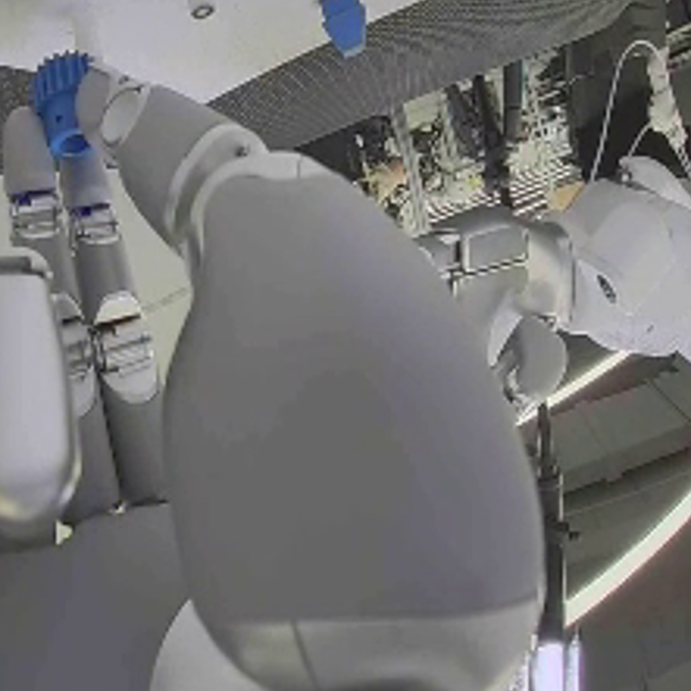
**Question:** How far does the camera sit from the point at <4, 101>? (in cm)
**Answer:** 13.3 cm

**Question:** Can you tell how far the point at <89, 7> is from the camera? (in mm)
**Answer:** 105 mm

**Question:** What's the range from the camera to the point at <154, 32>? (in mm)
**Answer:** 144 mm

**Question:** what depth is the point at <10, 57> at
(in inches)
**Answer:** 4.1 in

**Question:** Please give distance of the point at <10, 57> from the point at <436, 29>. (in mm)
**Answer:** 302 mm

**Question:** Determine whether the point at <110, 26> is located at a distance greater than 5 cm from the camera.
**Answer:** yes

